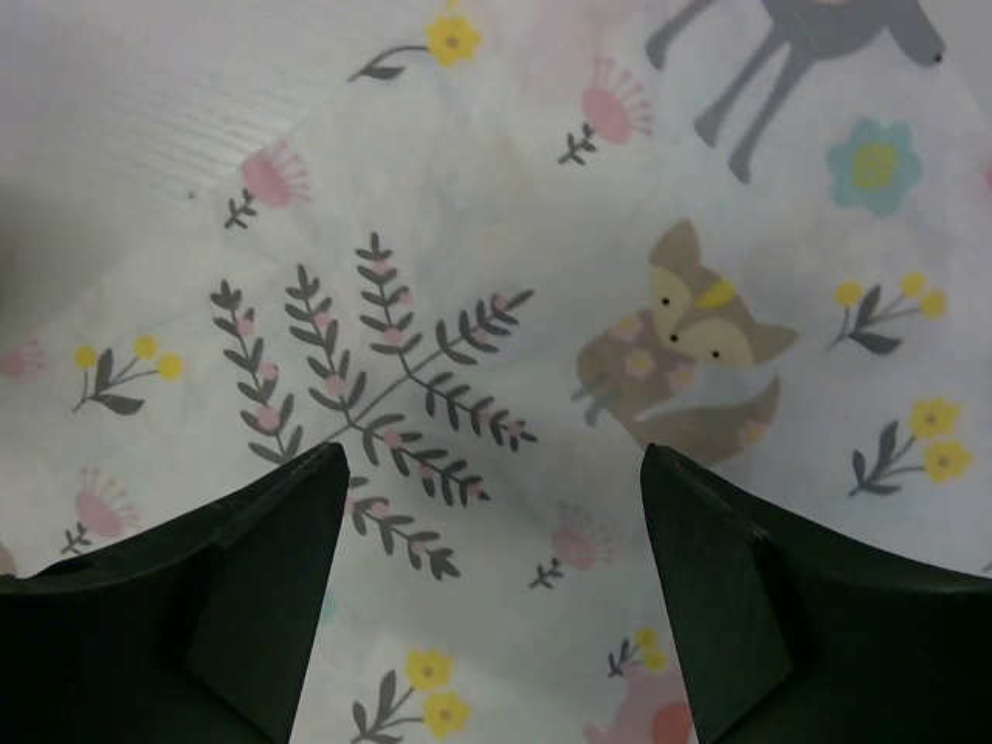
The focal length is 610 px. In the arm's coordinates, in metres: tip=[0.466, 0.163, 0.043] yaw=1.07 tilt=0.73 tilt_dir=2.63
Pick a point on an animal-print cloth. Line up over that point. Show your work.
Animal-print cloth: at (512, 231)
Where the gripper would land: (491, 425)
Error right in the picture ~ 0.006 m
Error up in the picture ~ 0.057 m
Picture right, in the arm's axes = (cos(yaw), sin(yaw)) = (cos(1.07), sin(1.07)) = (0.480, 0.877)
Picture up, in the arm's axes = (-sin(yaw), cos(yaw)) = (-0.877, 0.480)
Move = error right * picture right + error up * picture up = 0.006 * (0.480, 0.877) + 0.057 * (-0.877, 0.480) = (-0.047, 0.033) m
Goal = tip + move = (0.466, 0.163) + (-0.047, 0.033) = (0.419, 0.196) m
Distance to move = sqrt((-0.047)**2 + 0.033**2) = 0.057 m
Lined up to begin with (within 0.02 m)? 0.057 >= 0.02, so no
